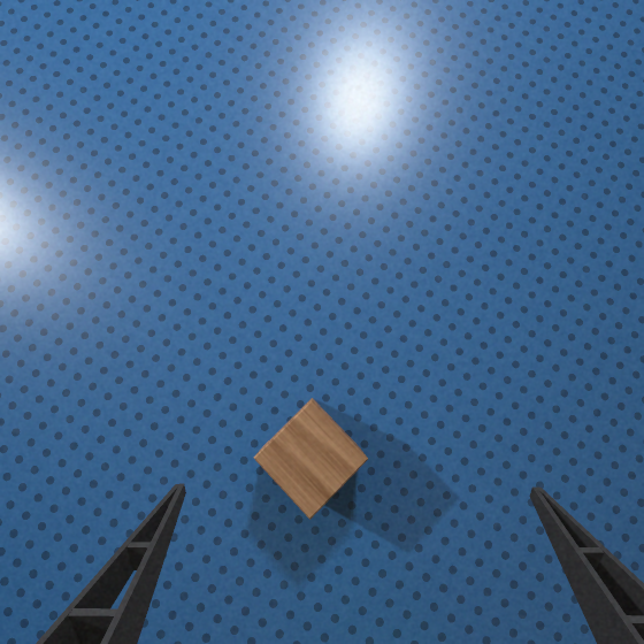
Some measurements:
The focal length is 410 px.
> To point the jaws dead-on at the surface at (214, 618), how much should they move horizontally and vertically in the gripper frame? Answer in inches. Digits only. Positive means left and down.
[3, 7]
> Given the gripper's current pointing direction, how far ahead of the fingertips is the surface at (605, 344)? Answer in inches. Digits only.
6
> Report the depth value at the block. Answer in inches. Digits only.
9
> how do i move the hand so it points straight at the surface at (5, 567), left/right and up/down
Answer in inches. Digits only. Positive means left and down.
[8, 6]
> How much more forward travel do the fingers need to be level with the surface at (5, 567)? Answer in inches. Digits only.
3
